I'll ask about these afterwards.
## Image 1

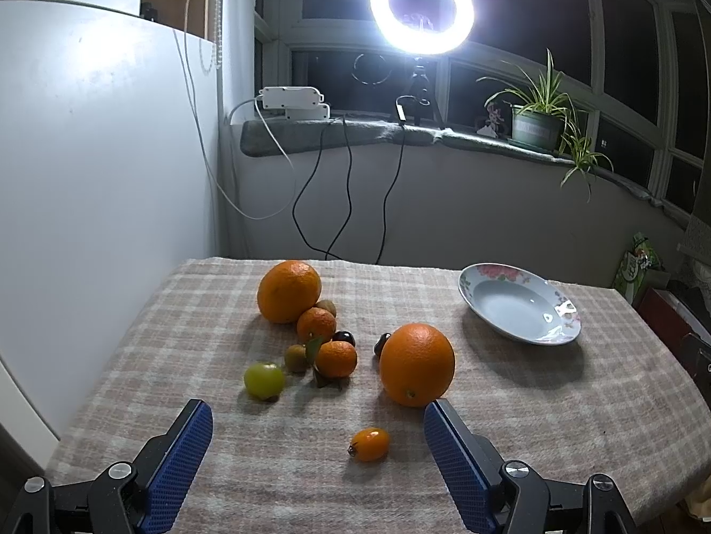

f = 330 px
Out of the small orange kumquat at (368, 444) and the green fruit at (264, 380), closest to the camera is the small orange kumquat.
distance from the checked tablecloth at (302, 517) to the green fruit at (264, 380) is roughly 118 mm
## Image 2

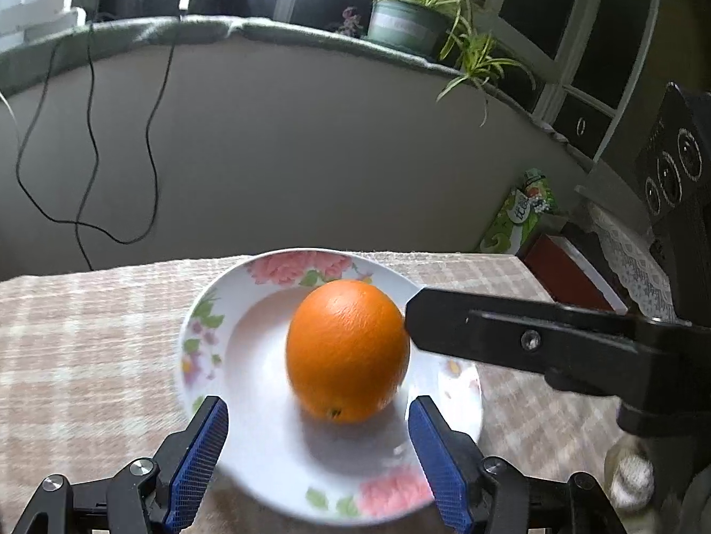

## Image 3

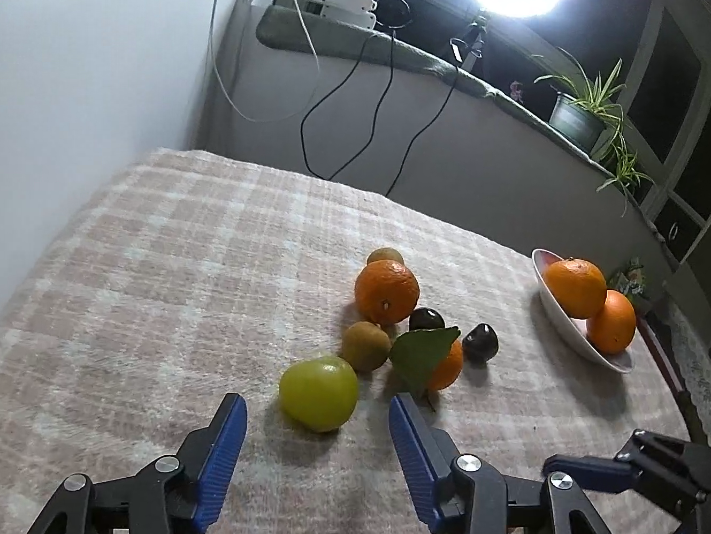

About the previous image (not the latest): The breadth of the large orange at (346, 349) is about 60 mm.
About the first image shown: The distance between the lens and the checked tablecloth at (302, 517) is 190 mm.
